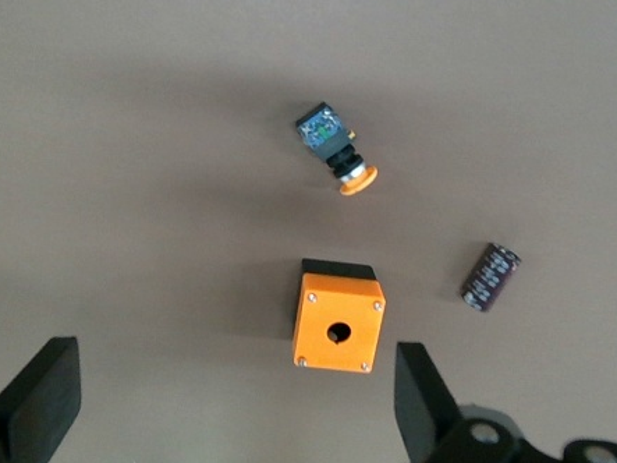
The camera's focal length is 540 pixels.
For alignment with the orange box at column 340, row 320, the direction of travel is right.
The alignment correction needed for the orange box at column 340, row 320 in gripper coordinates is 69 millimetres to the right and 119 millimetres down.
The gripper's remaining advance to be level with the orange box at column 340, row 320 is 301 millimetres.
